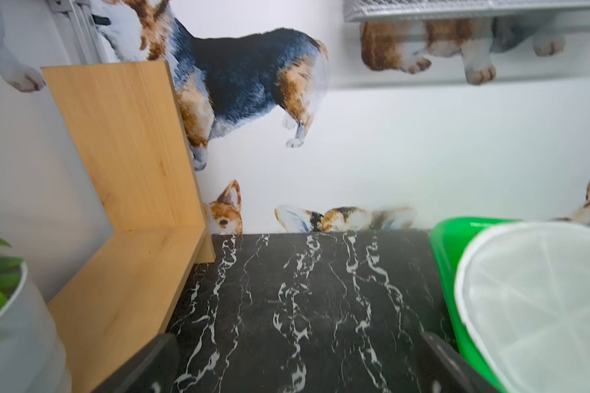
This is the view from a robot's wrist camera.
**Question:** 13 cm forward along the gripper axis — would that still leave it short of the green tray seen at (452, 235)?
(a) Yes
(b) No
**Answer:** a

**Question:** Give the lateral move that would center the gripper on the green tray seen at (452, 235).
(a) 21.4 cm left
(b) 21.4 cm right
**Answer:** b

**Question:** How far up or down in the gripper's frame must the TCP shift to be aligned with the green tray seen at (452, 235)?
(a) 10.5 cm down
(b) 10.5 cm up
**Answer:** a

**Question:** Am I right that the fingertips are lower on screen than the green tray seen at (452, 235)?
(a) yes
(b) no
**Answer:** a

